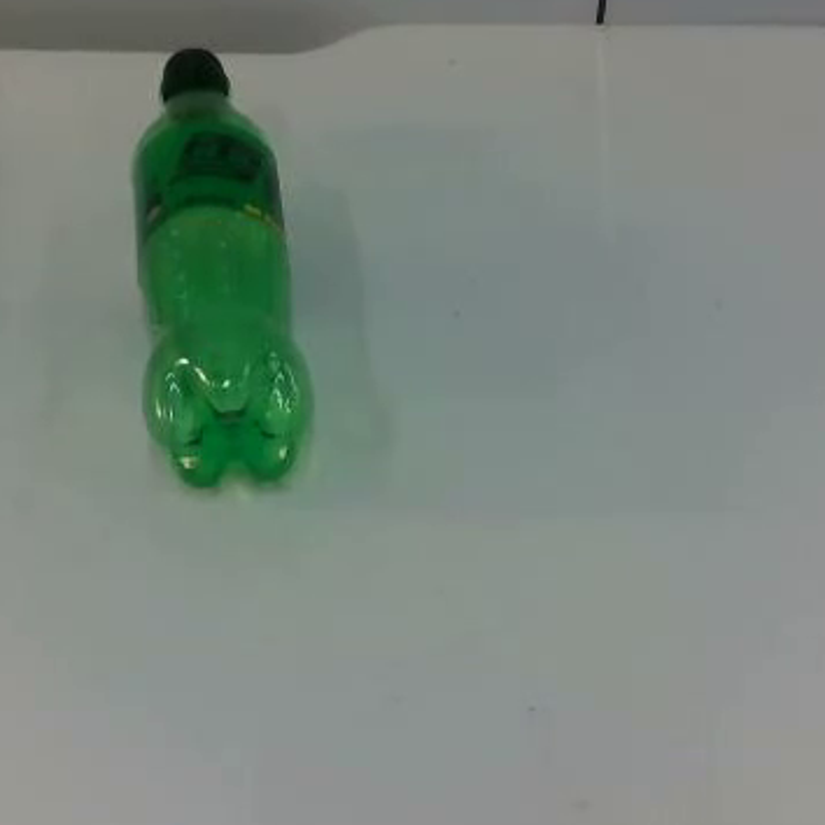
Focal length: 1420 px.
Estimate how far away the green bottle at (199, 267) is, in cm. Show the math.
True span: about 5.6 cm
Opposite edges: (141, 273), (287, 258)
Apparent span = sqrt((287 - 141)^2 + (273 - 258)^2) = 147 px
Depth = focal length * true span / apparent span = 1420 * 5.6 / 147 = 54.1 cm
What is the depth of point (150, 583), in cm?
49.8
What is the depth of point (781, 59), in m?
0.70
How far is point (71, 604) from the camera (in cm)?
49.4
